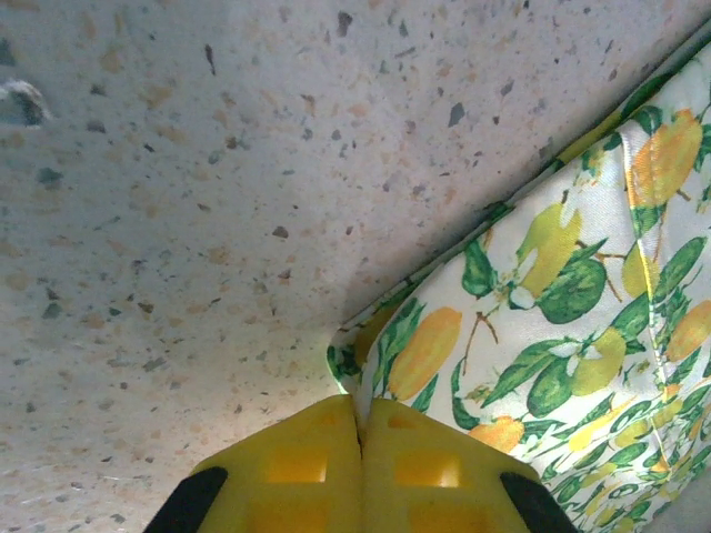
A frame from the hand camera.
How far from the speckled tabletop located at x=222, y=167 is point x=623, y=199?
Approximately 3.8 inches.
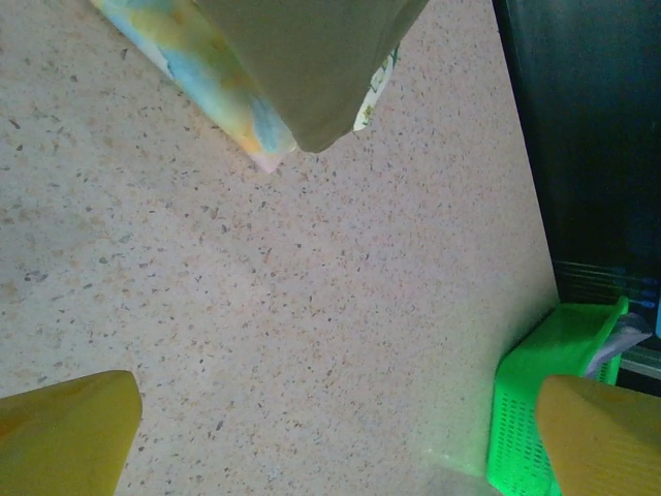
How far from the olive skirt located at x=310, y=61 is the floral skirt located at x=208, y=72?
Approximately 1.9 inches.
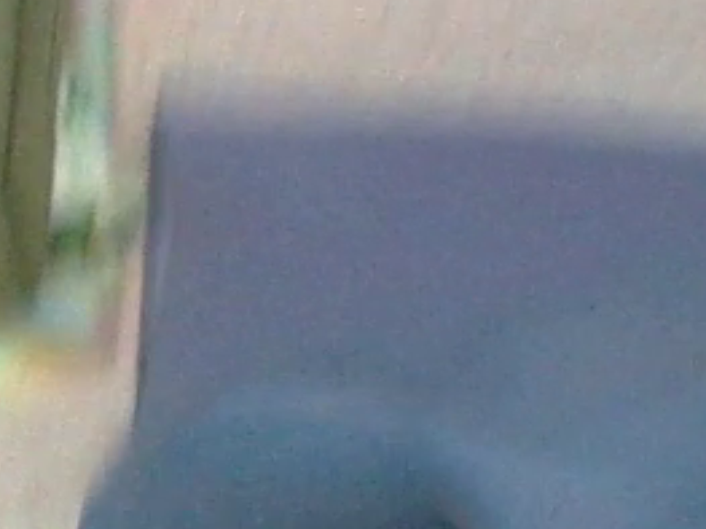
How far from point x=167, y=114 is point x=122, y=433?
Approximately 5.5 inches.
